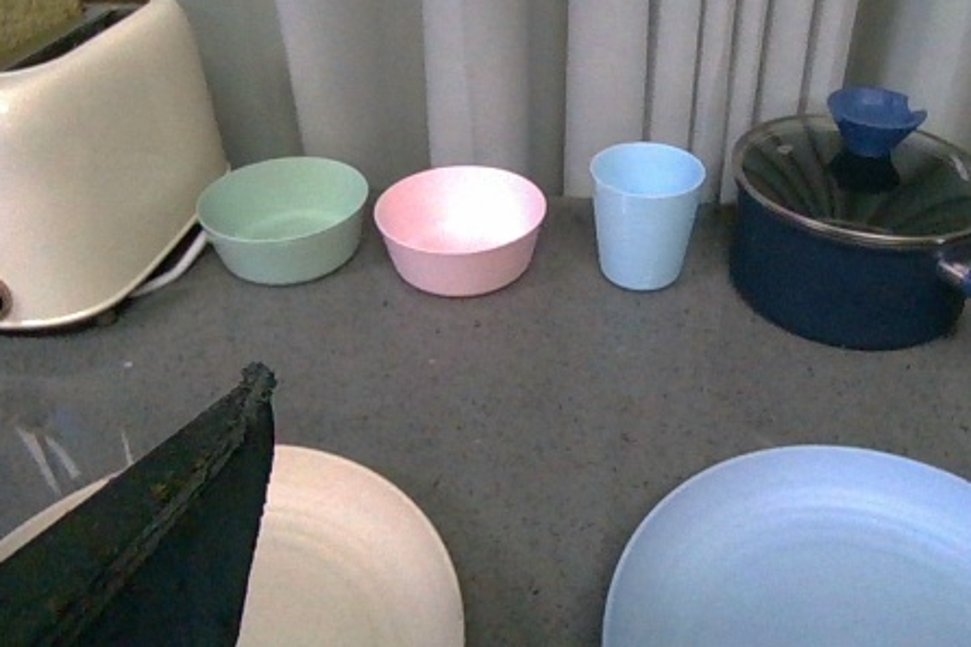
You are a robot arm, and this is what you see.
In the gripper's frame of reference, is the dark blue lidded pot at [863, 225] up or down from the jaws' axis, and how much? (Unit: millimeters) down 187
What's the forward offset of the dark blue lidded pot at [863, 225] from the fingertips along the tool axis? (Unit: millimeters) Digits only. 356
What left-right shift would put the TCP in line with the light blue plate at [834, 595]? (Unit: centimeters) right 11.6
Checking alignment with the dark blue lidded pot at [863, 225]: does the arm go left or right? right
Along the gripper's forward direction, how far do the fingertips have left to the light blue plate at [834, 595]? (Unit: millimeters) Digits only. 171
